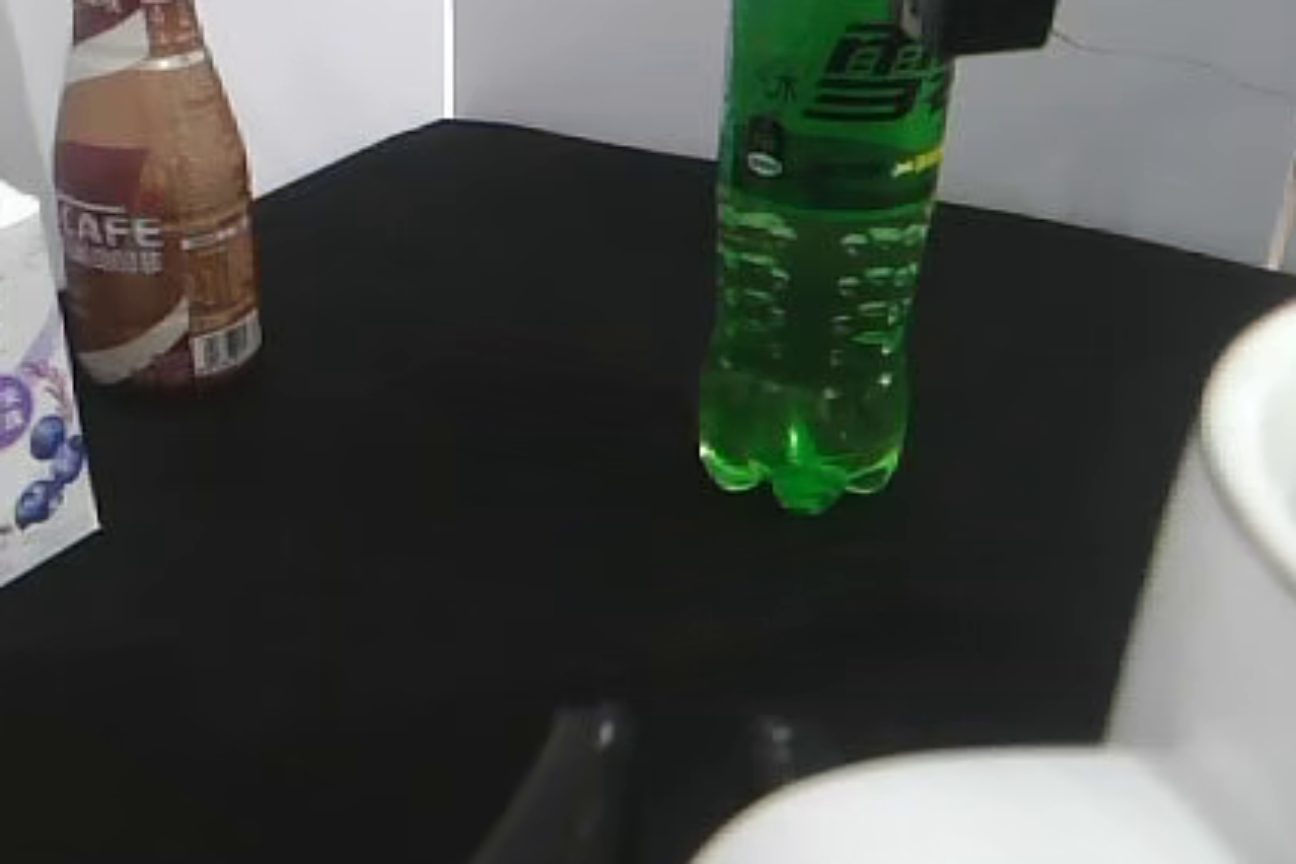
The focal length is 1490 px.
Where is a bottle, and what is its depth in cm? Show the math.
Position in the image: (153, 184)
Endpoints: (58, 125), (230, 107)
Apparent size = √((230 - 58)² + (125 - 107)²) = 173 px
Physical size ≈ 5.0 cm
Distance from the camera = focal length × physical size / apparent size = 1490 × 5.0 / 173 = 43.1 cm
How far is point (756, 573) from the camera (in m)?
0.408
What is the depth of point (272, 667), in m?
0.360
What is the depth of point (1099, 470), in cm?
46.9
